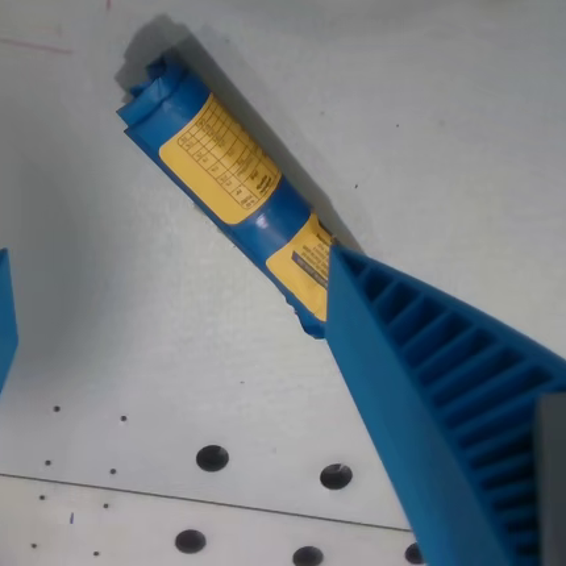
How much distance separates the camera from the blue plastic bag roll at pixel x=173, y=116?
12.6 inches.
